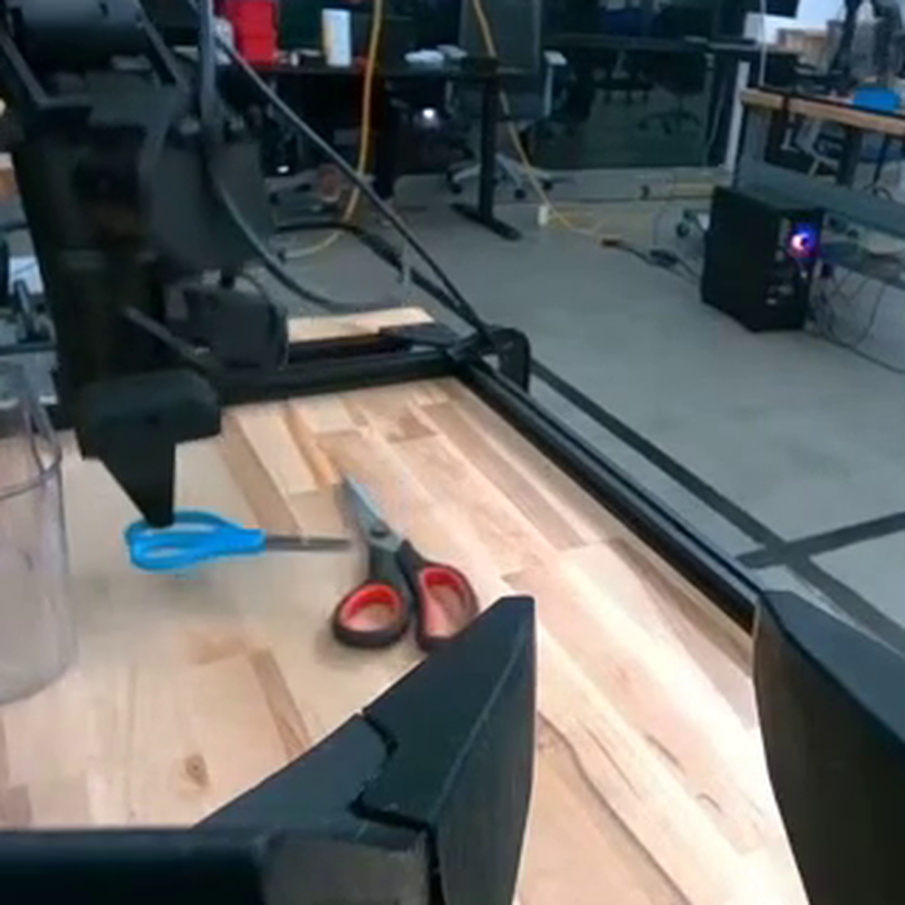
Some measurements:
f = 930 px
would 20 in of forward travel leave the gripper short of the blue-handled scissors at (x=199, y=541)
No.
In the left-right direction, how far is the blue-handled scissors at (x=199, y=541) from the fingers?
Left by 8.4 in.
